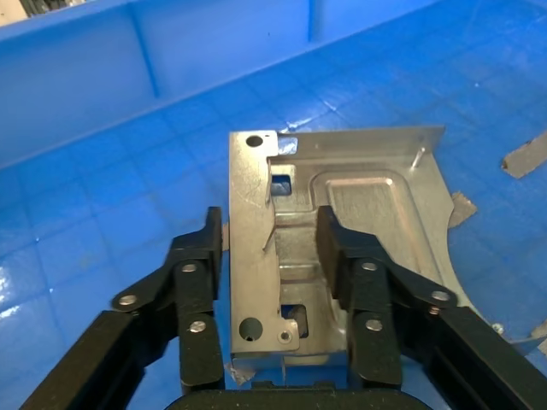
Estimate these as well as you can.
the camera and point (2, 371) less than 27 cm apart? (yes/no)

yes

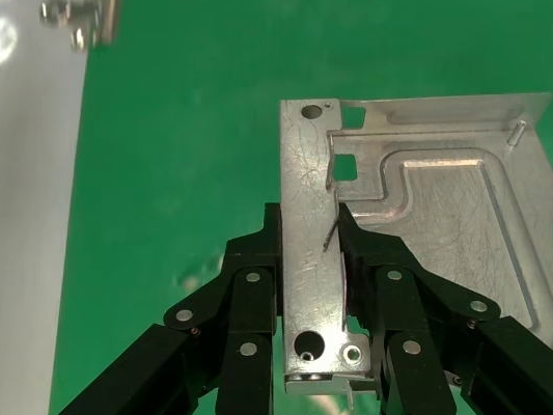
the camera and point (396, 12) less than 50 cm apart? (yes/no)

yes

